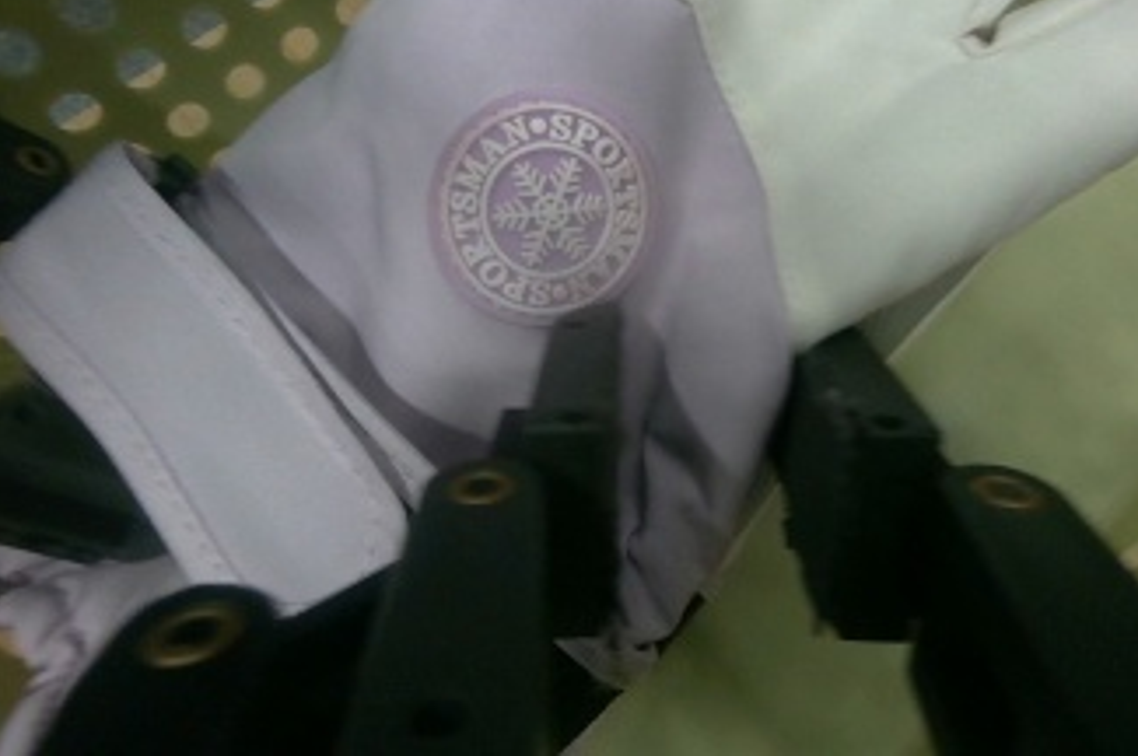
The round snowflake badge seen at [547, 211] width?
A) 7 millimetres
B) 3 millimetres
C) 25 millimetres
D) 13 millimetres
C
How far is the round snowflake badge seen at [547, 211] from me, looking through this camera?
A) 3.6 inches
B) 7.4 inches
A
